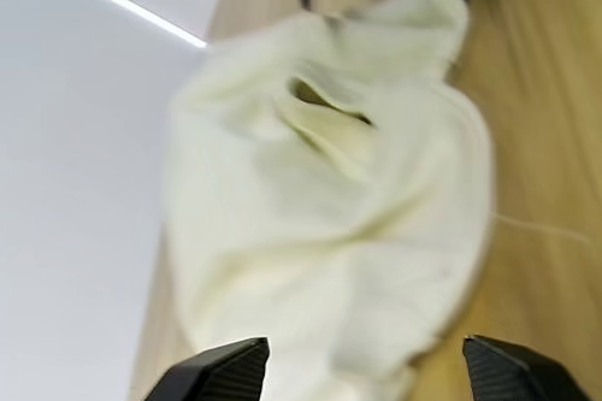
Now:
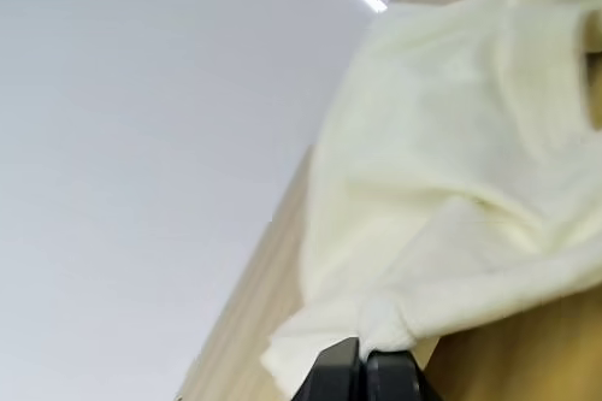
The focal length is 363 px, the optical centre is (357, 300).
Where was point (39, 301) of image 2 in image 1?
out of view
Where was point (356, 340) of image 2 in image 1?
moved
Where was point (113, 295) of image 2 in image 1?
out of view
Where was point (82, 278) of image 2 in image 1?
out of view
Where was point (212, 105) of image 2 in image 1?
[38, 190]
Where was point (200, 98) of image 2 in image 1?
[21, 187]
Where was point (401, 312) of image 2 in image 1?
moved
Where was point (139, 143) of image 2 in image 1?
out of view
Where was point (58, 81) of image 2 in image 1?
out of view
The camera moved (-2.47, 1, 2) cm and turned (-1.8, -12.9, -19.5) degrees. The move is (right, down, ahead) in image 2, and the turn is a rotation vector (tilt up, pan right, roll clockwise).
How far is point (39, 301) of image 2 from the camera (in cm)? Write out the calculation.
Same point in image 1: out of view, so can't triangulate
Depth ≈ 50.1 cm
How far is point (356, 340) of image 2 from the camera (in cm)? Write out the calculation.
Same point in image 1: it moved, so can't triangulate
Depth ≈ 8.1 cm
